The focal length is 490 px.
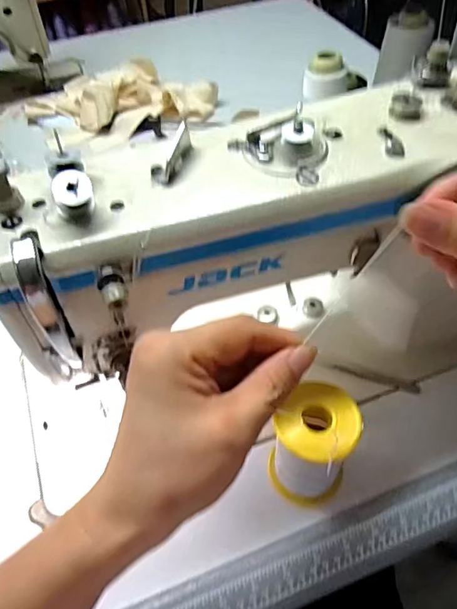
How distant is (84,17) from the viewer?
5.083 feet

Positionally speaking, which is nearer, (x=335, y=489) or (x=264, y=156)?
(x=264, y=156)

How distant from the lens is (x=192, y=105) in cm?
75.2

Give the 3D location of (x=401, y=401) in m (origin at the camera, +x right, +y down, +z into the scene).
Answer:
(0.158, 0.088, 0.444)

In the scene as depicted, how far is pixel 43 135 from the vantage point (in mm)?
738

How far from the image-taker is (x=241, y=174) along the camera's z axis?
0.295 metres

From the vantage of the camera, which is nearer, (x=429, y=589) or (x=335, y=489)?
(x=335, y=489)

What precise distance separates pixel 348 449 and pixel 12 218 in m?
0.251

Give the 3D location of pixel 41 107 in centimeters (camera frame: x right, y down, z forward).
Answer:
(-29.9, -31.5, 77.6)

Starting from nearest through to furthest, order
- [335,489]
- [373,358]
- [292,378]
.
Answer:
[292,378] < [335,489] < [373,358]

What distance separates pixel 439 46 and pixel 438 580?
104.4 cm

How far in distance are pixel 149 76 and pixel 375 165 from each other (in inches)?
25.02

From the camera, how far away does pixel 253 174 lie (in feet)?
0.966

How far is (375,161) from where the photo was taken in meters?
0.298

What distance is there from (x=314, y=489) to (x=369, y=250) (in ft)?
0.643

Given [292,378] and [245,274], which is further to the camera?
[245,274]

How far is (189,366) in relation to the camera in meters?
0.217

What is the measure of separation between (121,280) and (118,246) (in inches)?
0.76

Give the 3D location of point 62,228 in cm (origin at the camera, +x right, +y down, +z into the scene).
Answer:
(-9.3, -4.3, 27.3)

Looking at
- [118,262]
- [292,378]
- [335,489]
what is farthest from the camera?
[335,489]

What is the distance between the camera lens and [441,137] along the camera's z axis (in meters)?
0.309

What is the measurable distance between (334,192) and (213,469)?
0.175 metres

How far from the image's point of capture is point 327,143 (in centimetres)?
30.5
